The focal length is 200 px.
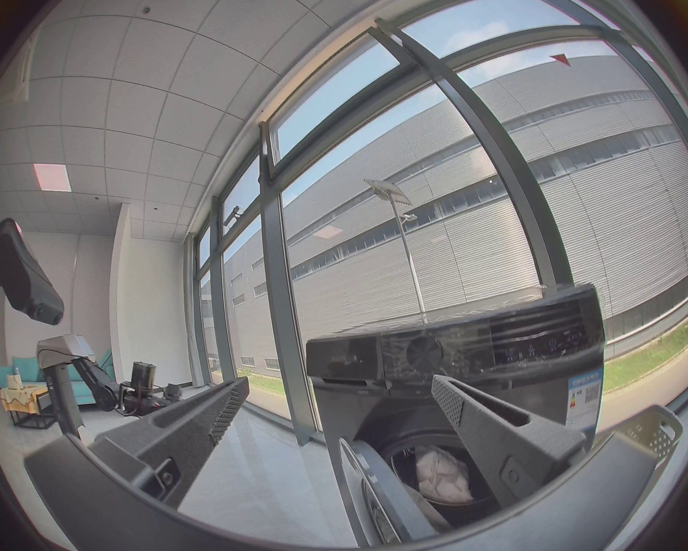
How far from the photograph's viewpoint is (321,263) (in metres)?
1.280

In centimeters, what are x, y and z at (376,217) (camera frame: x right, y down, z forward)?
(17.6, -31.4, 104.0)

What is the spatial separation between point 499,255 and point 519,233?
12.0cm

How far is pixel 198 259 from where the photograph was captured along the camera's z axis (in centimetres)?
335.2

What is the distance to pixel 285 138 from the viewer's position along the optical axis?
165.3 centimetres

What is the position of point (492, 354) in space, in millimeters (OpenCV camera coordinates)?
(224, 118, 245)

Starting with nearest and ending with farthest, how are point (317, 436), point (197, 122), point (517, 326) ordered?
1. point (517, 326)
2. point (317, 436)
3. point (197, 122)

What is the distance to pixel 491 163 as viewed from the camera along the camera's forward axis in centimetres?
67.4

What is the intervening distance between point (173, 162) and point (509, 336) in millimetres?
3167

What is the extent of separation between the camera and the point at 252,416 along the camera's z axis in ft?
5.460

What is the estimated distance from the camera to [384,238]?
1.002 metres

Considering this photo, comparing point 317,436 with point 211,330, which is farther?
point 211,330

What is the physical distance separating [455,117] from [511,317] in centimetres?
106.2

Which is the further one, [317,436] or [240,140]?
[240,140]

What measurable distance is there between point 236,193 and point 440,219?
8.236 ft

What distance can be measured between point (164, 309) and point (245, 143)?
3.245 meters

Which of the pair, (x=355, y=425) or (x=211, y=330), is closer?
(x=355, y=425)

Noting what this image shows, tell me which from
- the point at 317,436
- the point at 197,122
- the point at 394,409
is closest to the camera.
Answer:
the point at 394,409

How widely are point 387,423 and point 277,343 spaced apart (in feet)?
3.620

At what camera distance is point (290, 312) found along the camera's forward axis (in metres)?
1.393

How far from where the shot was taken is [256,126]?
1.754 meters

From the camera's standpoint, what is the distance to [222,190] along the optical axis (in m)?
2.562

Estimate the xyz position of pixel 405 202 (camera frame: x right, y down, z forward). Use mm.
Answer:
(305, -363, 935)
